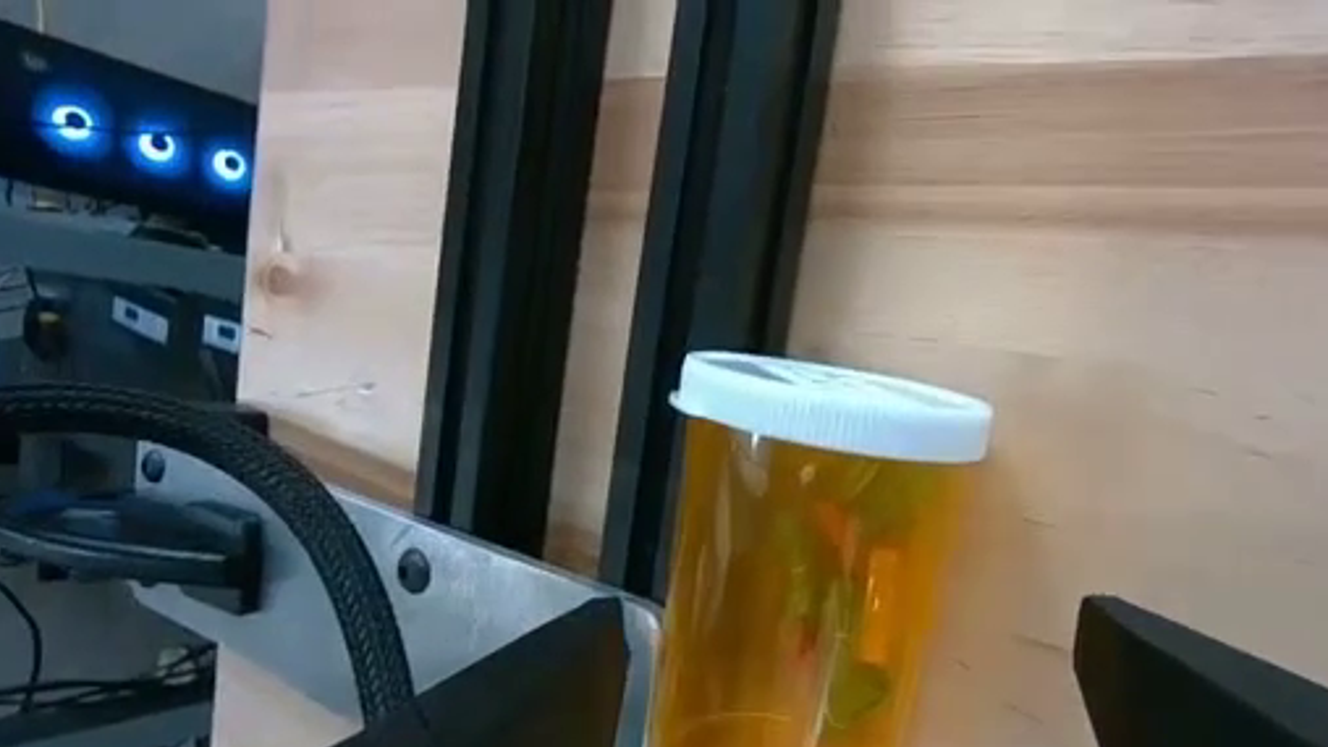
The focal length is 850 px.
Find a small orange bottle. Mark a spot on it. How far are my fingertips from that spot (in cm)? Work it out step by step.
Where the fingertips would meet: pixel (856, 628), depth ≈ 11.0 cm
Small orange bottle: pixel (831, 449), depth ≈ 10.9 cm
Ahead = object depth - fingertip depth = 10.9 - 11.0 = -0.1 cm
Right of the fingertips ≈ -0.3 cm
Down from the fingertips ≈ -2.3 cm
Distance = √(ahead² + right² + down²) = √((-0.1)² + (-0.3)² + (-2.3)²) = 2.3 cm
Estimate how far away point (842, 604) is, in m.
0.120
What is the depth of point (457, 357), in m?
0.176
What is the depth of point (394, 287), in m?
0.217
